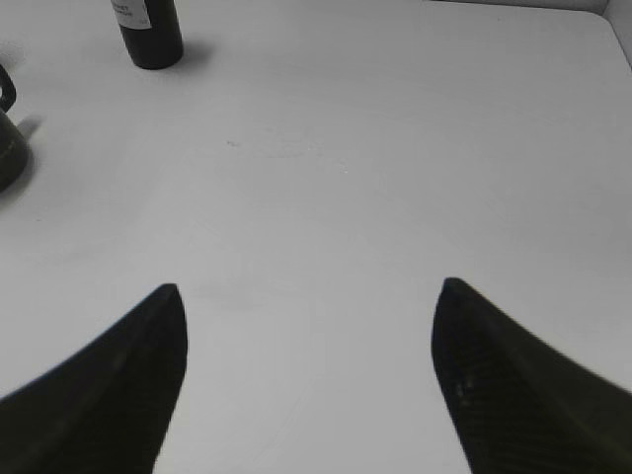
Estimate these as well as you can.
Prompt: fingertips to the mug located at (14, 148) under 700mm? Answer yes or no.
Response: yes

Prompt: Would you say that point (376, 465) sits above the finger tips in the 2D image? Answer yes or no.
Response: no

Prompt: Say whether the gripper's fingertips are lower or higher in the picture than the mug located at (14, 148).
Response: lower

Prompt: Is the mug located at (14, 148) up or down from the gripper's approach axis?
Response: down

